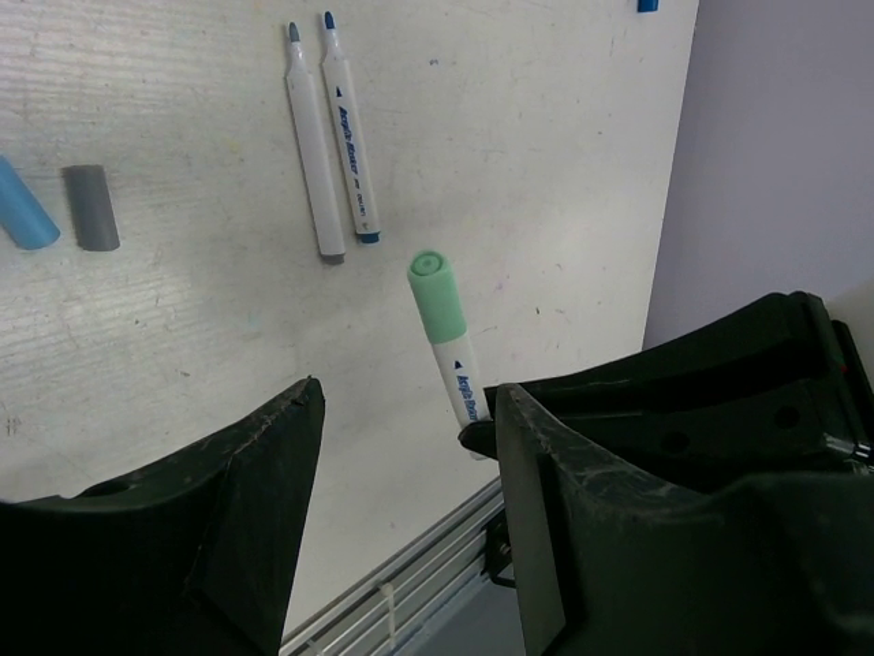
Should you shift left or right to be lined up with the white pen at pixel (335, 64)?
Left
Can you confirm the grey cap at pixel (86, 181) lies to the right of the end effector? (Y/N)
N
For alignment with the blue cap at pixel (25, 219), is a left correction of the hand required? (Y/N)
Y
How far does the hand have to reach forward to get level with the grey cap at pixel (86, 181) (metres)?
About 0.080 metres
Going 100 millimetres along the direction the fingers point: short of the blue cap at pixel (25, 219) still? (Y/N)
N
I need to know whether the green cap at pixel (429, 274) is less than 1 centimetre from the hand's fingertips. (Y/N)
N
